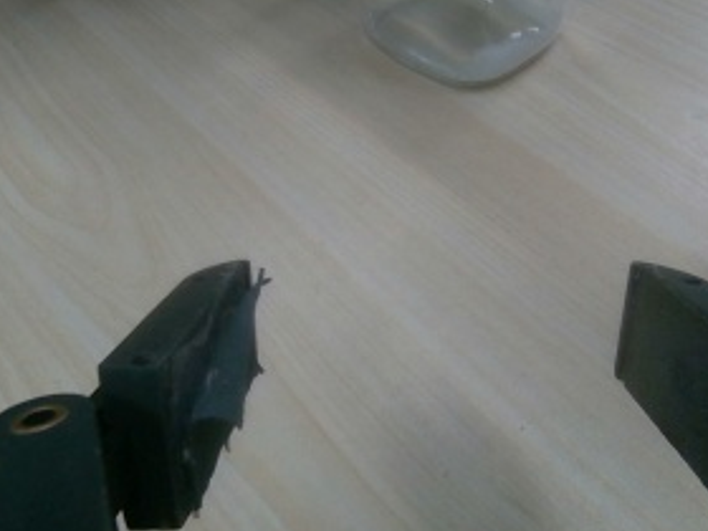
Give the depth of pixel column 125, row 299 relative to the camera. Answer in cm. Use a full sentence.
Seen from the camera, pixel column 125, row 299 lies at a depth of 17.0 cm.
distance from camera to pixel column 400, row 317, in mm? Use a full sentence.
The range from the camera to pixel column 400, row 317 is 161 mm.
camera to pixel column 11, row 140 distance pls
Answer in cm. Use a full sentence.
The distance from the camera to pixel column 11, row 140 is 21.1 cm.
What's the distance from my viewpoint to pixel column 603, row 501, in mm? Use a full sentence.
From the viewpoint of this photo, pixel column 603, row 501 is 131 mm away.
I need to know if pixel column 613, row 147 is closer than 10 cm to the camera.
no
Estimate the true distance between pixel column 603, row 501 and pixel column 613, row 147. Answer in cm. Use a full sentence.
Pixel column 613, row 147 lies at a distance from pixel column 603, row 501 of about 12.4 cm.
